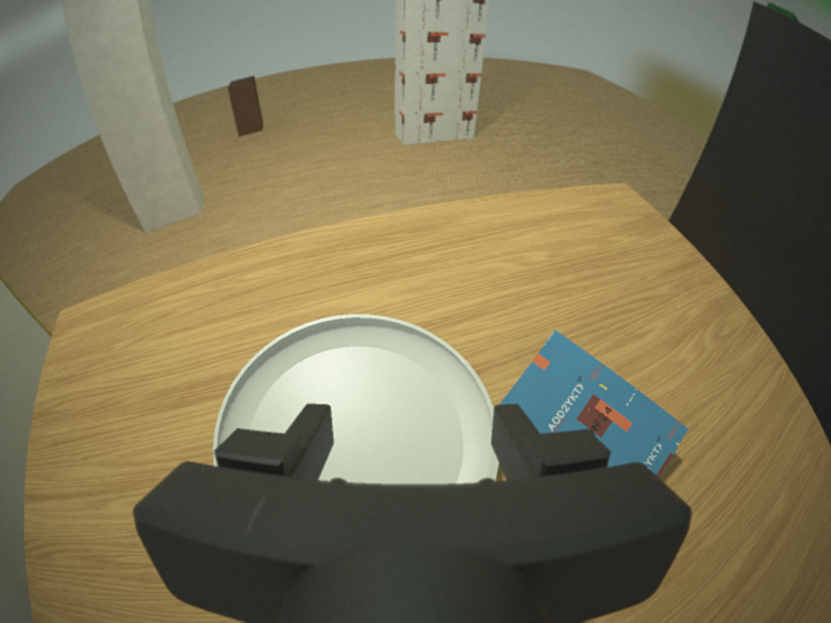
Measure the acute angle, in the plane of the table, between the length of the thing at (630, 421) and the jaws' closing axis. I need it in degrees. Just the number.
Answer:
43
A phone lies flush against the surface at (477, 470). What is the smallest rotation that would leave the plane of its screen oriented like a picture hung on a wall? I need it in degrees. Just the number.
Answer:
65
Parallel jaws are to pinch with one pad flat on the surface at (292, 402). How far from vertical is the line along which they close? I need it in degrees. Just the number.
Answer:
0
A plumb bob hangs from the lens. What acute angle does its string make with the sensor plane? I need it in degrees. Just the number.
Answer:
52
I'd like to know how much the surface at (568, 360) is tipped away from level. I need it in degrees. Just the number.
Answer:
24
